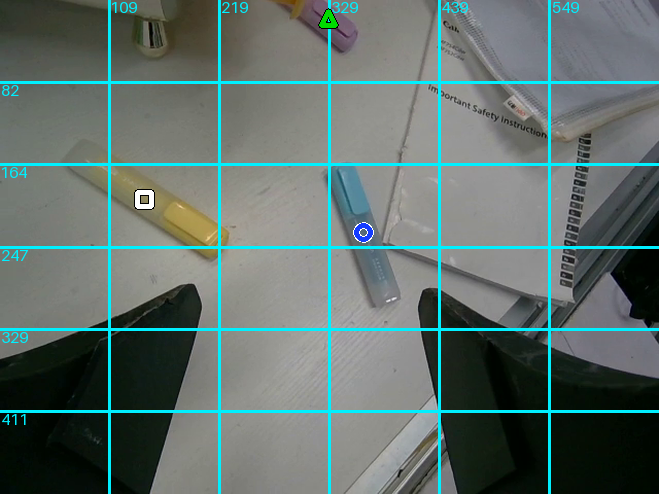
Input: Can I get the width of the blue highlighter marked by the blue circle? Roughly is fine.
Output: 1 inch
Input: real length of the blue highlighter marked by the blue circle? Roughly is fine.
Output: 5 inches
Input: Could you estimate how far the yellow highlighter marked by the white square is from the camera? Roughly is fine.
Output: 11 inches
